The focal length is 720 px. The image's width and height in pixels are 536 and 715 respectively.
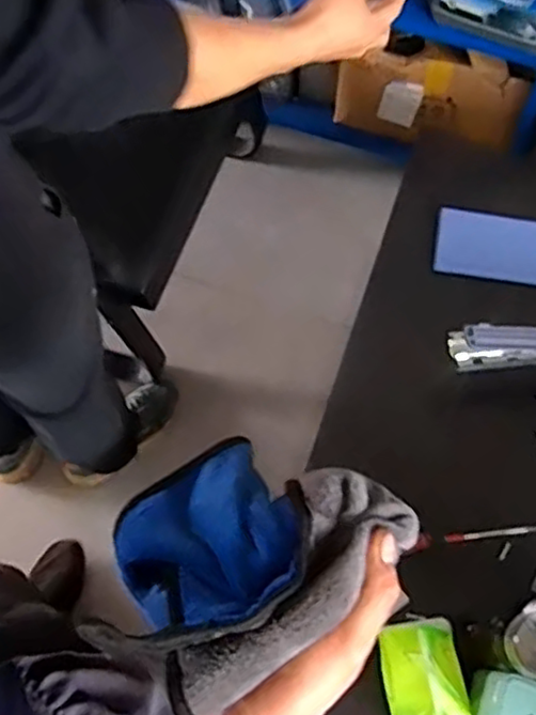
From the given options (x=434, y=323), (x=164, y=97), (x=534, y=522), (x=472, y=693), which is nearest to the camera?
(x=164, y=97)

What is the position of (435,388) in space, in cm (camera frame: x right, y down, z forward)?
(23.9, 4.5, 100.5)

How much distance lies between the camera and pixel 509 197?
43.01 inches

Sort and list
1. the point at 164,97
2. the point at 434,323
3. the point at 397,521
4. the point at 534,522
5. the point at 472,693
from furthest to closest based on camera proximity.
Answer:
the point at 434,323 > the point at 534,522 > the point at 472,693 > the point at 164,97 > the point at 397,521

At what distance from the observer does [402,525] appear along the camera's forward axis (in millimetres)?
384

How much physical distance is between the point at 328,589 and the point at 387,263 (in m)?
0.803

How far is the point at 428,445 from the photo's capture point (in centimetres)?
97.9

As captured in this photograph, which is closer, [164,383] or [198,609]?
[198,609]

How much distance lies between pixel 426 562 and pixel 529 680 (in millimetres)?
199

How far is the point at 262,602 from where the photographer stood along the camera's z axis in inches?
13.48

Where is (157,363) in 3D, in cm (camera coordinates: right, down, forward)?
(-21.0, 1.4, 140.1)

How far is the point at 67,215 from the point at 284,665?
0.501m

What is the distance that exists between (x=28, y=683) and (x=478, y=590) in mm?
582

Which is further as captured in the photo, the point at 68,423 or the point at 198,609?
the point at 68,423

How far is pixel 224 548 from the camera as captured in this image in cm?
37.3

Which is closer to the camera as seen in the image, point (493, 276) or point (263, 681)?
point (263, 681)

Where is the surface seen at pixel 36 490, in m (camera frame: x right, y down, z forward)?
(-0.444, 0.258, 1.415)

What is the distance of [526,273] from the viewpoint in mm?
1052

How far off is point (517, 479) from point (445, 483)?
9.6 centimetres

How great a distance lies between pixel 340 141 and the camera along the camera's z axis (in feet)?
5.262

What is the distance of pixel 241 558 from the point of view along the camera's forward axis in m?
0.367

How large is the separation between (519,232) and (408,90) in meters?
0.498

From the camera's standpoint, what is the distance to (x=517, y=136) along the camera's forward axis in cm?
142.3
